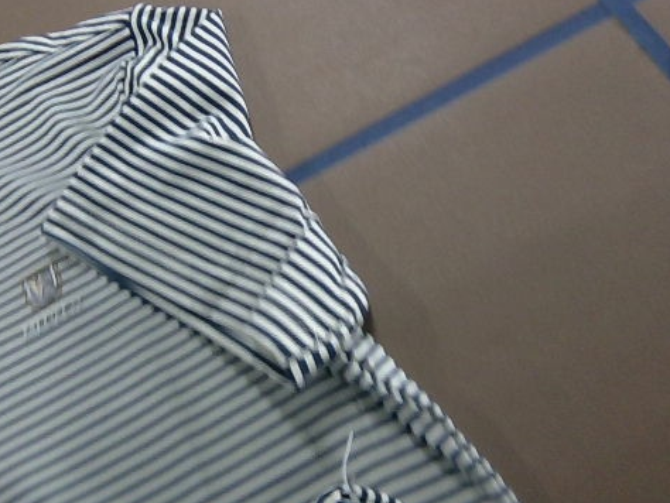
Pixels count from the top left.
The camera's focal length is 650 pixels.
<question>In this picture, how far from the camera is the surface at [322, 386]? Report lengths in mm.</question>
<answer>About 258 millimetres</answer>
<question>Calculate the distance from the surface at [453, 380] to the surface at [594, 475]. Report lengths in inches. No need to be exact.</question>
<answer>About 2 inches</answer>
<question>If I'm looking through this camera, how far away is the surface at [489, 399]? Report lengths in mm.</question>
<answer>About 264 millimetres</answer>
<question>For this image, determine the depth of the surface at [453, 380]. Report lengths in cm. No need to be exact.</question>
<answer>About 27 centimetres</answer>
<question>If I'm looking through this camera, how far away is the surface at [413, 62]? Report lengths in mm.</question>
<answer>About 319 millimetres</answer>
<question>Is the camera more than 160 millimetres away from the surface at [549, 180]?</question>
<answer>Yes</answer>
